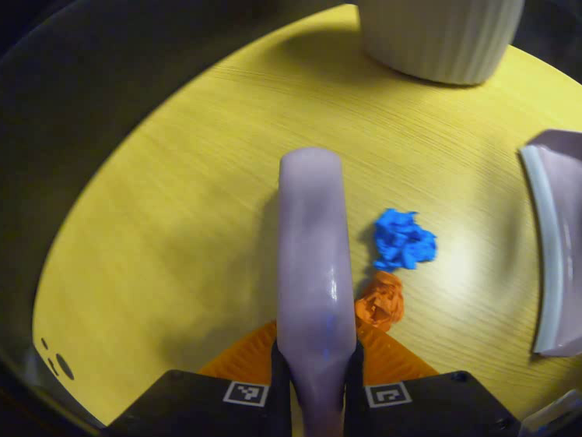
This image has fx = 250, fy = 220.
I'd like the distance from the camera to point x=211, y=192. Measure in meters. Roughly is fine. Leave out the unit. 0.20
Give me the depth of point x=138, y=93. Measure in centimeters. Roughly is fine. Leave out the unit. 24
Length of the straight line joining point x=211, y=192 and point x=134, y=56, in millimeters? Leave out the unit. 232
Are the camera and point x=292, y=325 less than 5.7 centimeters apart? No.
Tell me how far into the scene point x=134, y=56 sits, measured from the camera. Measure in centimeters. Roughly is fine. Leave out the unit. 19
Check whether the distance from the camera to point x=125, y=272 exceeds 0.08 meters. Yes.
